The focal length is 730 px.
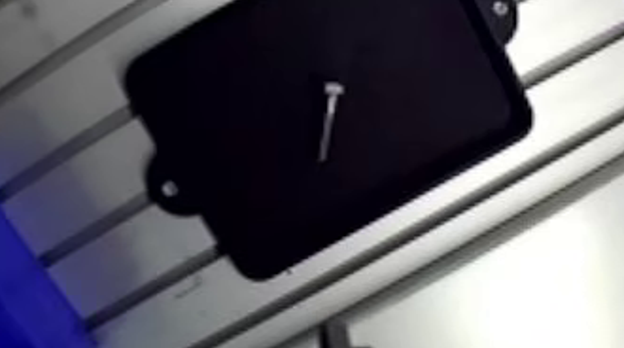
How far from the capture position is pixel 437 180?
0.422 m

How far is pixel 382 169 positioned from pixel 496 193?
7.7cm

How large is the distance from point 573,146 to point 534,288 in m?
0.096

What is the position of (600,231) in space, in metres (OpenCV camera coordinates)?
(0.189, 0.034, 0.449)

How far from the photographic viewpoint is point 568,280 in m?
0.454

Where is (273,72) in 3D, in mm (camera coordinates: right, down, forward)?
(-22, -58, 413)

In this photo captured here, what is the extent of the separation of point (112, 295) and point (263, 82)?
6.38 inches

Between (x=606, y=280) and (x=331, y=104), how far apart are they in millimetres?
220

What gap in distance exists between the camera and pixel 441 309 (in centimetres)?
45.0

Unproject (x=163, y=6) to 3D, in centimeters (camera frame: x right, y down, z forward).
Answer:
(-8.4, -9.7, 40.3)

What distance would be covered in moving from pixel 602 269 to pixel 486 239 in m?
0.086

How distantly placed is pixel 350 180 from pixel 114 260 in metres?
0.152

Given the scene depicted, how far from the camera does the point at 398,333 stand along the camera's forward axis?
44.9 centimetres

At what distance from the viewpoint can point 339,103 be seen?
1.381ft

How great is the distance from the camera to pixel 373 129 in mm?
426

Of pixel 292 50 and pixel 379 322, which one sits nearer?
pixel 292 50

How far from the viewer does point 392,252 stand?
0.450m

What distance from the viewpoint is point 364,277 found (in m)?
0.451

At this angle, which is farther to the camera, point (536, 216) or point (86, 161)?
point (536, 216)

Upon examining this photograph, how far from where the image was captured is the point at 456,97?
427 mm
